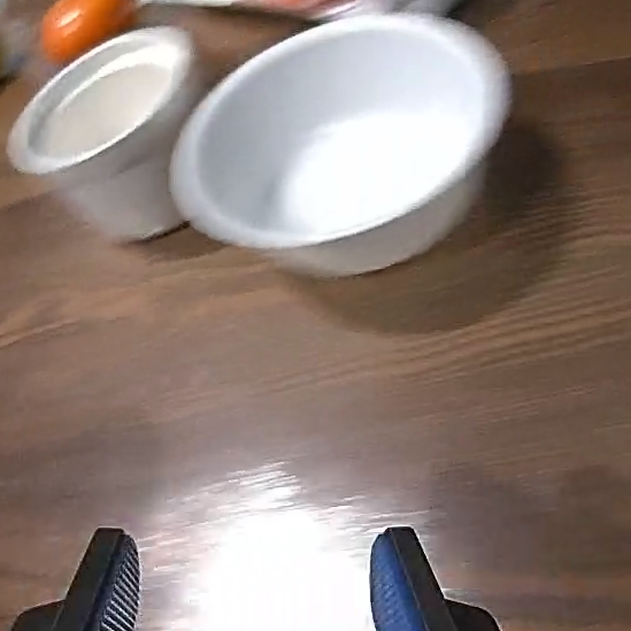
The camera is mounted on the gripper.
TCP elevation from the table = 8 centimeters
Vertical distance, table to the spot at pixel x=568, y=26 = 0 centimeters
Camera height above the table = 20 centimeters
